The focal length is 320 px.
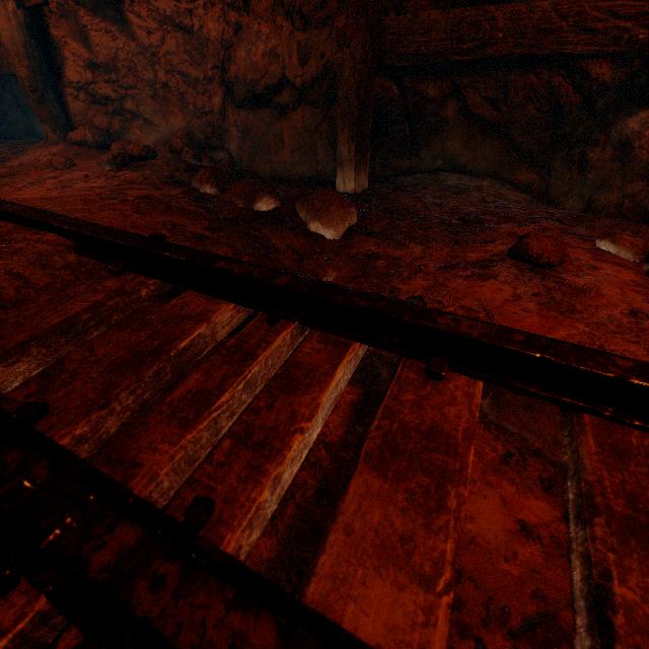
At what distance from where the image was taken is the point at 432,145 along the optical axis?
2783mm

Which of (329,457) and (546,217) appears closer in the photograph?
(329,457)

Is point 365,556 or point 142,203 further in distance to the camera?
point 142,203

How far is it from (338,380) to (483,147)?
8.90ft

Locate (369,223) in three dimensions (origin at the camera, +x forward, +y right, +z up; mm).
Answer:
(2145, 298, 667)

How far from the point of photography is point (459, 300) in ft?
3.98

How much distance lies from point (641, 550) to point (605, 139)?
8.34ft

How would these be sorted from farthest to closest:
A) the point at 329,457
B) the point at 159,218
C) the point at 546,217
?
the point at 546,217 > the point at 159,218 > the point at 329,457

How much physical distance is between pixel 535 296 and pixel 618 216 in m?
1.48

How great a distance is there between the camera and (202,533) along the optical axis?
535 mm

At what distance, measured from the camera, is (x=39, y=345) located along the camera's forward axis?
94cm

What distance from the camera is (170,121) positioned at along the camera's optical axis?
12.6 feet

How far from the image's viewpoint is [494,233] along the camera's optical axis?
1.77 m

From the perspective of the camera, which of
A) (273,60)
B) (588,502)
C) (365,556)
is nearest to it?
(365,556)

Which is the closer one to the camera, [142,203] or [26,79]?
[142,203]

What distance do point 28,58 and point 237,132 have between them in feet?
7.41

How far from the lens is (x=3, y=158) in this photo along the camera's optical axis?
4.07m

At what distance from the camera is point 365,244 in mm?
1922

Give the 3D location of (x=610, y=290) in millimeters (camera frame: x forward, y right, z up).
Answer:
(1159, 1023, 121)

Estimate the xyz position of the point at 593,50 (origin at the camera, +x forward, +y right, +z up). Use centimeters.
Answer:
(172, 143, 146)

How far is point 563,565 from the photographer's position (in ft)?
1.95

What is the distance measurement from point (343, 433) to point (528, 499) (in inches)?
17.1

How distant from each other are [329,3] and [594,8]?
5.82ft
